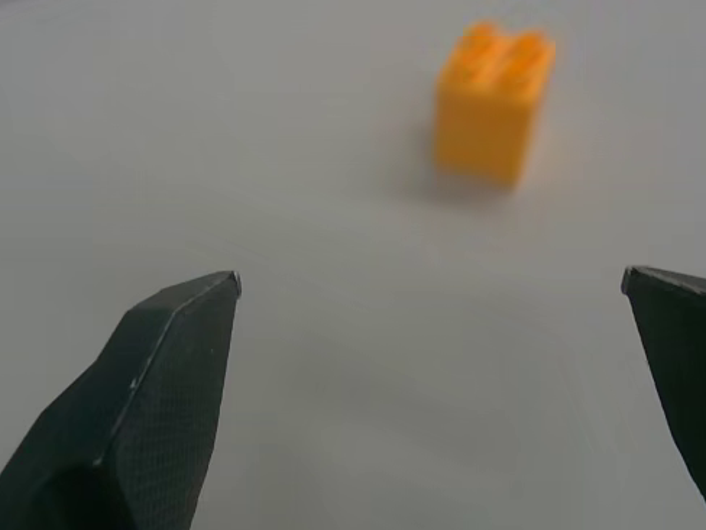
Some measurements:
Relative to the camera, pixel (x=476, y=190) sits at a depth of 16.7 centimetres.
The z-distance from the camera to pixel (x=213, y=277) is 9.2 centimetres.
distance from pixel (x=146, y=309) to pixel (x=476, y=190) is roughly 11.5 centimetres
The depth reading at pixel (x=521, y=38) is 16.6 centimetres.
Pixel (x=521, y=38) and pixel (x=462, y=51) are 1.8 centimetres apart.
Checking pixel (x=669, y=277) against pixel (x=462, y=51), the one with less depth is pixel (x=669, y=277).
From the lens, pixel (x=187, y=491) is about 7.3 centimetres away.
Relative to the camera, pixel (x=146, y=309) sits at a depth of 7.5 centimetres.
